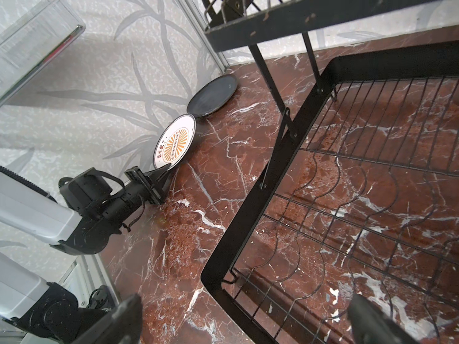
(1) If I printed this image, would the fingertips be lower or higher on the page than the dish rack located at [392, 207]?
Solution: lower
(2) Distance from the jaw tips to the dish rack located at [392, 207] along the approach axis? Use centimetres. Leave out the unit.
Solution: 16.8
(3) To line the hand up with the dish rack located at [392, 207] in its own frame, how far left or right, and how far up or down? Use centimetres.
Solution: right: 19.2, down: 5.7
